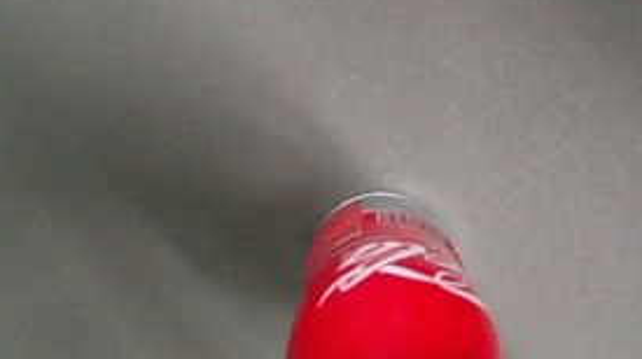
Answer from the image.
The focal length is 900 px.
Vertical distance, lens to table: 314 mm
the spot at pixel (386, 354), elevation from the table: 144 mm
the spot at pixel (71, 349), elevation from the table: 0 mm
